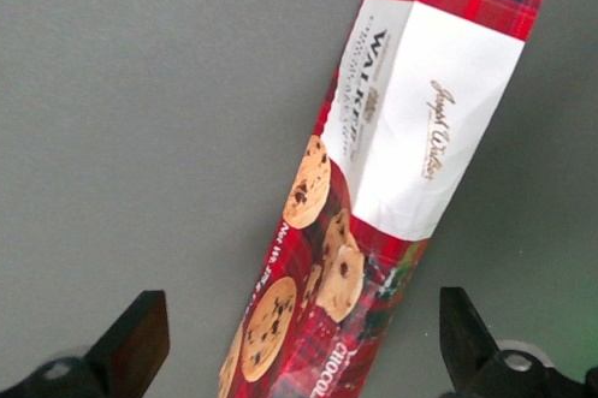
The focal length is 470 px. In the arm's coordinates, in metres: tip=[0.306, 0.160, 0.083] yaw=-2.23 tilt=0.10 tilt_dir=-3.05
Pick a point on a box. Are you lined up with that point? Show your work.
Box: pixel (356, 242)
Spot straight below the gripper: (299, 227)
Offset right in the picture ≈ 0.020 m
Offset up in the picture ≈ 0.020 m, after correcting for the viewing angle (in raw pixels, the point is below the landing spot)
Picture right, in the arm's axes = (cos(yaw), sin(yaw)) = (cos(-2.23), sin(-2.23)) = (-0.612, -0.790)
Picture up, in the arm's axes = (-sin(yaw), cos(yaw)) = (0.790, -0.612)
Move = offset right * picture right + offset up * picture up = 0.020 * (-0.612, -0.790) + 0.020 * (0.790, -0.612) = (0.004, -0.028) m
Goal = tip + move = (0.306, 0.160) + (0.004, -0.028) = (0.310, 0.132) m
Length of the move = sqrt(0.004^2 + (-0.028)^2) = 0.028 m
Lined up (within 0.02 m)? 0.028 >= 0.02, so no
